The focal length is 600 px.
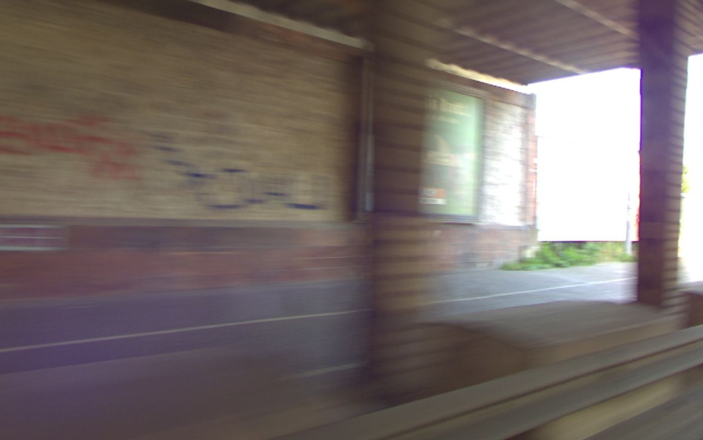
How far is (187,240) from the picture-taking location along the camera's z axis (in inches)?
349

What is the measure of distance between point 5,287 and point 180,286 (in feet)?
7.45

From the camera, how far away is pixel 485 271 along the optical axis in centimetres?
1275

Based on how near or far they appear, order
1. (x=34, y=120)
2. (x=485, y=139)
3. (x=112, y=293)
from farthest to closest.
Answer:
(x=485, y=139)
(x=112, y=293)
(x=34, y=120)

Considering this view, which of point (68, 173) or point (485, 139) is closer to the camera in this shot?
point (68, 173)

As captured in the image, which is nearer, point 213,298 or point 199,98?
point 213,298

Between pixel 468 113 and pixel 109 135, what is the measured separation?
7702 mm

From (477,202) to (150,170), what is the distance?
7402 mm

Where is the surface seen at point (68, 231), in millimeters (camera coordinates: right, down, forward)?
(-3692, 143, 7764)

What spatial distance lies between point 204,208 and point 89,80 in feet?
7.79

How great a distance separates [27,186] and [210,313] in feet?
9.57

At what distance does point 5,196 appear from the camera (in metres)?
7.43

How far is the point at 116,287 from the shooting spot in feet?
26.8

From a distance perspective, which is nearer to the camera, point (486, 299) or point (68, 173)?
point (68, 173)

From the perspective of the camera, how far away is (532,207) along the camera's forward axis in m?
14.9

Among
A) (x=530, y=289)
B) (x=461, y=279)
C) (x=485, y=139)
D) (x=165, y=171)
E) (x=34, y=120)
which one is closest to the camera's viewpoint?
(x=34, y=120)

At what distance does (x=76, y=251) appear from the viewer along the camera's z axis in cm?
785

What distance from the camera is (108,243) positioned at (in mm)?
8129

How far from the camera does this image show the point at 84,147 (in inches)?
315

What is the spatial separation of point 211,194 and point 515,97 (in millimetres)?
8349

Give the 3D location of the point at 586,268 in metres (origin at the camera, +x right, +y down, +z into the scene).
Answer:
(5.61, 1.11, 14.23)

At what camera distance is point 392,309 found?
7927mm

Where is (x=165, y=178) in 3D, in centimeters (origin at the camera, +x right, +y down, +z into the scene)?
(-274, -58, 877)
